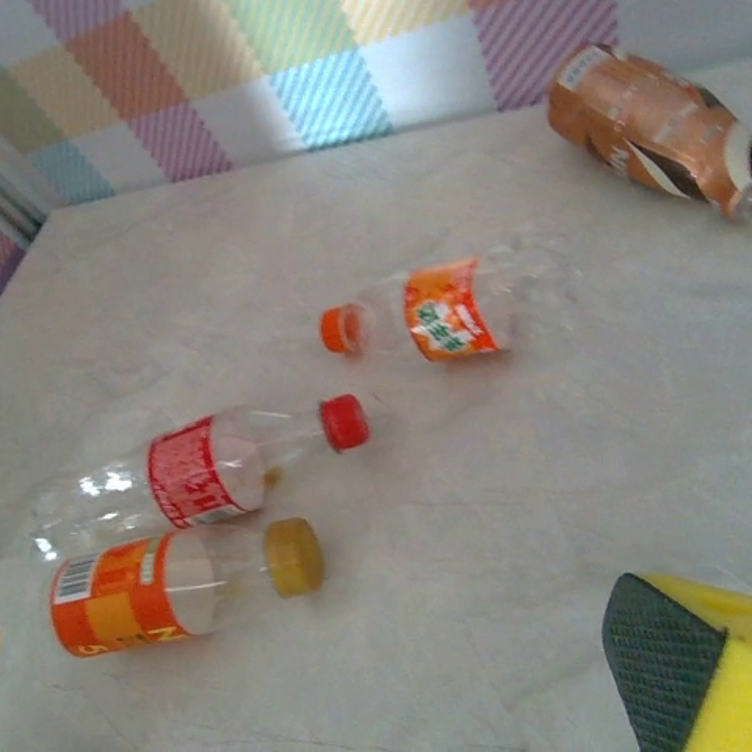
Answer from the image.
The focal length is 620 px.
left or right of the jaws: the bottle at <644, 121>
right

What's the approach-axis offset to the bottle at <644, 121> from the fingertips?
about 299 mm

